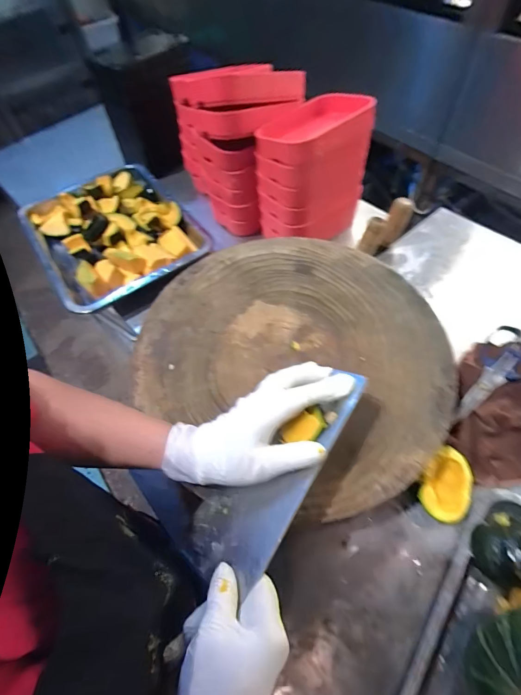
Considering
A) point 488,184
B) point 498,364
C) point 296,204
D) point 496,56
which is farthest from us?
point 488,184

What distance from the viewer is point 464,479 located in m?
0.456

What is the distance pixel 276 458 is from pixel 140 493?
274mm

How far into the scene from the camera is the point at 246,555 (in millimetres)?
317

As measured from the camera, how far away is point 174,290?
1.744ft

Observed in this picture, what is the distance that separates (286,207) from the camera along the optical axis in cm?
62.7

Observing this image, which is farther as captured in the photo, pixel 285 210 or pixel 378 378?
pixel 285 210

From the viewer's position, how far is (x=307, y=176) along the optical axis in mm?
566

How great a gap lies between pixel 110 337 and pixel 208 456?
136.8cm

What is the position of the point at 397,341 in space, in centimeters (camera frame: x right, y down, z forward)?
(17.7, -0.8, 47.4)

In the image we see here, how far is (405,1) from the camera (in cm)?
101.4

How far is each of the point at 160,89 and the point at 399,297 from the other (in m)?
0.672

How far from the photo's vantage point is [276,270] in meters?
0.548

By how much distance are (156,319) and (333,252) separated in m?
0.283

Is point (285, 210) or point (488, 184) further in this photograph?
point (488, 184)

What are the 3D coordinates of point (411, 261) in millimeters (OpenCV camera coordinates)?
(294, -168, 711)

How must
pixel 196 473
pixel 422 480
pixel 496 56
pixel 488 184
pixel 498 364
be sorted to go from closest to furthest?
pixel 196 473 → pixel 422 480 → pixel 498 364 → pixel 496 56 → pixel 488 184

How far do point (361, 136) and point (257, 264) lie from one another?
0.260 metres

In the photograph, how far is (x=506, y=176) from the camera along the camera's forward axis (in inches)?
42.15

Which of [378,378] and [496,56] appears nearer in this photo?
[378,378]

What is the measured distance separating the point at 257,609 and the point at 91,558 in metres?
0.130

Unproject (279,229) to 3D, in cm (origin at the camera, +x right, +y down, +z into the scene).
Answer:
(3.5, -21.8, 67.6)

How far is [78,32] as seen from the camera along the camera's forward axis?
5.754 ft
